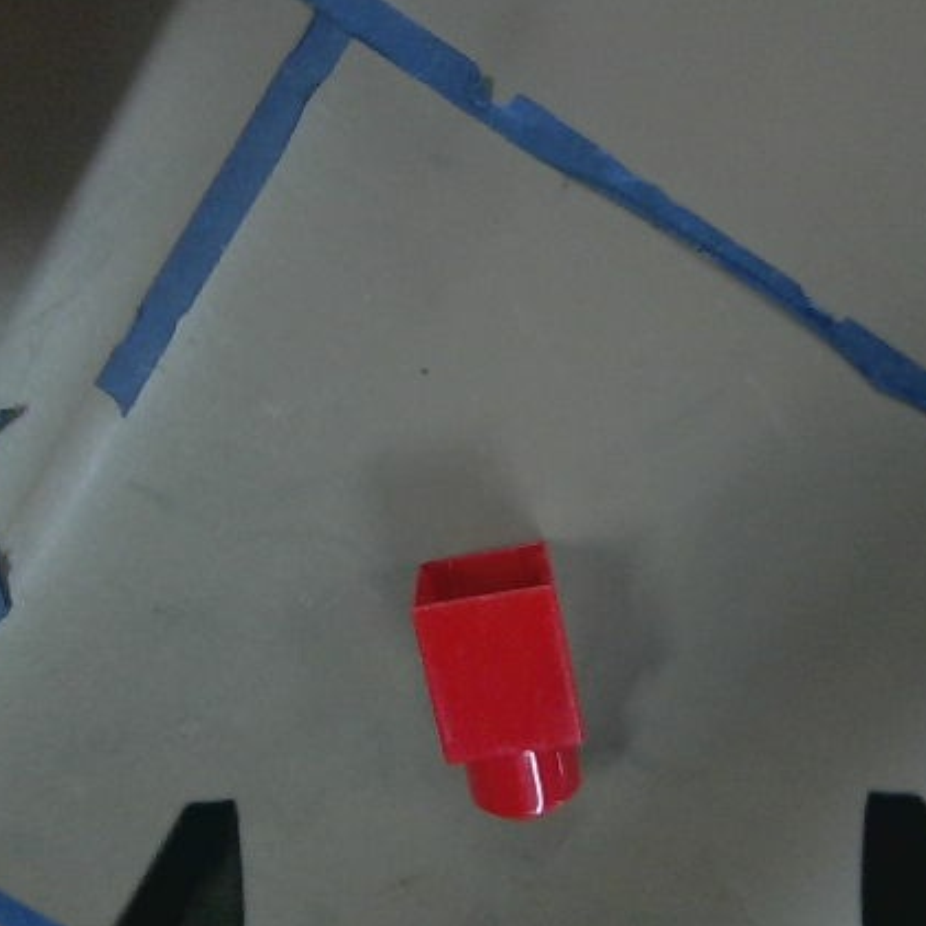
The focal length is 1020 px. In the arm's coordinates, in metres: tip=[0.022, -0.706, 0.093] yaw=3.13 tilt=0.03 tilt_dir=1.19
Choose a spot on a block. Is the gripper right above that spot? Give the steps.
Block: pixel (498, 676)
Spot straight below the gripper: (530, 685)
Offset right in the picture ≈ -0.007 m
Offset up in the picture ≈ 0.002 m
Picture right, in the arm's axes = (cos(yaw), sin(yaw)) = (cos(3.13), sin(3.13)) = (-1.000, 0.012)
Picture up, in the arm's axes = (-sin(yaw), cos(yaw)) = (-0.012, -1.000)
Move = offset right × picture right + offset up × picture up = -0.007 × (-1.000, 0.012) + 0.002 × (-0.012, -1.000) = (0.007, -0.002) m
New position = tip + move = (0.022, -0.706) + (0.007, -0.002) = (0.029, -0.708) m
Length of the move = √(0.007² + (-0.002)²) = 0.007 m
Lined up (within 0.02 m)? 0.007 < 0.02, so yes
